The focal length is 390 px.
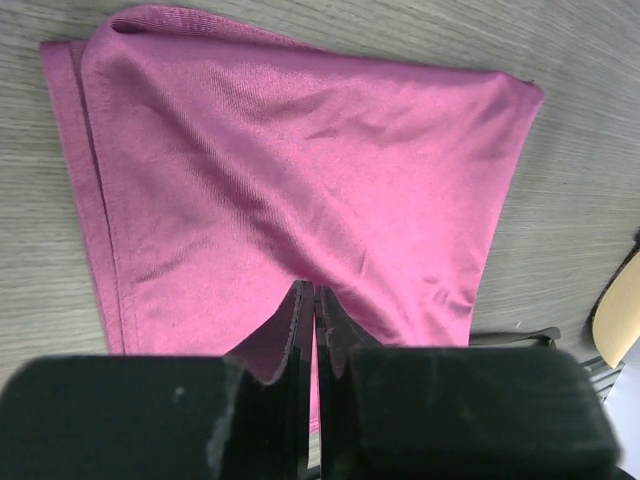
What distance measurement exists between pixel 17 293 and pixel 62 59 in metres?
0.09

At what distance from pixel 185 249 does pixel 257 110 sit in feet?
0.23

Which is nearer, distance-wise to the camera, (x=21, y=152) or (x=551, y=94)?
(x=21, y=152)

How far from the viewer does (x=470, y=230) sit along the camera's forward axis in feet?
0.88

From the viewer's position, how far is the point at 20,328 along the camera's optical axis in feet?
0.51

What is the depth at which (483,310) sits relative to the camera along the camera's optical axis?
13.33 inches

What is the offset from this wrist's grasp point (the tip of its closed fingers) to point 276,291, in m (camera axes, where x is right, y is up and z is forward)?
(-0.021, -0.008, 0.063)

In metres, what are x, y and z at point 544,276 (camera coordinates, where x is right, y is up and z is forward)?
(0.215, -0.033, 0.374)

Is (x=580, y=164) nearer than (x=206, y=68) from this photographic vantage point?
No

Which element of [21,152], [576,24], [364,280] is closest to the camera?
[21,152]

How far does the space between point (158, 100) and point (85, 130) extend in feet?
0.09

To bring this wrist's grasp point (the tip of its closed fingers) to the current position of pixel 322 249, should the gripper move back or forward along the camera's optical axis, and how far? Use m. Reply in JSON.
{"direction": "forward", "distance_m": 0.055}

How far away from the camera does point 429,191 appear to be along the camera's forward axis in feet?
0.79

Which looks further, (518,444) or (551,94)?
(551,94)

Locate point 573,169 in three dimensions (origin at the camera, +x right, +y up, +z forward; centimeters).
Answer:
(21.1, 6.1, 32.5)

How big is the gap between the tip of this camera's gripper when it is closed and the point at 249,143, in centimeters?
6.6

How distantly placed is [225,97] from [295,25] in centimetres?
4.7

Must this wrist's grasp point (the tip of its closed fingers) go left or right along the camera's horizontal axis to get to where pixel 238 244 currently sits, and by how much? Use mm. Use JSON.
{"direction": "left", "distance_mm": 36}

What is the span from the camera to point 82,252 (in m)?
0.16

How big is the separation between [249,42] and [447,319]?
22.6 cm

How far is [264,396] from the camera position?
0.148 ft

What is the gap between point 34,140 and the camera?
0.13 m

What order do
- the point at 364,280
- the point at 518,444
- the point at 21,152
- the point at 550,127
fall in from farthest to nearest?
the point at 550,127, the point at 364,280, the point at 21,152, the point at 518,444

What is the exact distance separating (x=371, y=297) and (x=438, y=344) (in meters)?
0.09

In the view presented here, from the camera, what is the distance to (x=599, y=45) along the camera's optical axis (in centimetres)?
27.7

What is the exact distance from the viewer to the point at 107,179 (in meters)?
0.15

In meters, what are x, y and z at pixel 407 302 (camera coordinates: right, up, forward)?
(0.059, -0.041, 0.266)
